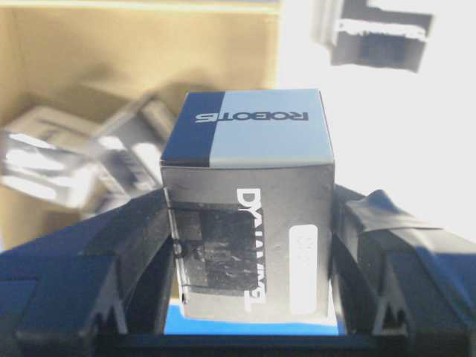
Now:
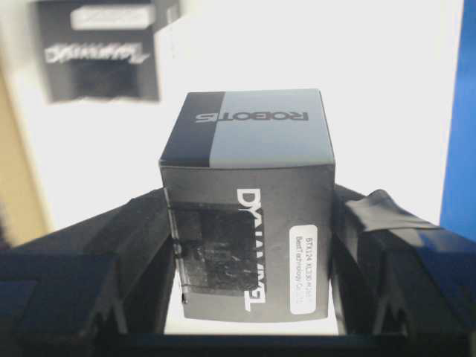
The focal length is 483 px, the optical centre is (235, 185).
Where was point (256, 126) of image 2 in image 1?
moved
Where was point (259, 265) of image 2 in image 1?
moved
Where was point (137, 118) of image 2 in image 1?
[366, 86]
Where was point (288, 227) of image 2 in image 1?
moved
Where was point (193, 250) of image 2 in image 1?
moved
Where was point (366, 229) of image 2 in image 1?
on the gripper
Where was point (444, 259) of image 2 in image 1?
on the gripper
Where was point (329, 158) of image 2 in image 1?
moved
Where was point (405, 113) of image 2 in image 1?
out of view
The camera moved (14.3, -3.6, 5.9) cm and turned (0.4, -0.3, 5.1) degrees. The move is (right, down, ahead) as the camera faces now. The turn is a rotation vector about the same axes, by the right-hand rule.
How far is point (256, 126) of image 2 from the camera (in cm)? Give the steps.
Same point in image 1: it moved, so can't triangulate
Depth ≈ 13.3 cm
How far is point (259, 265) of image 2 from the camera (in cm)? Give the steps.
Same point in image 1: it moved, so can't triangulate
Depth ≈ 13.8 cm
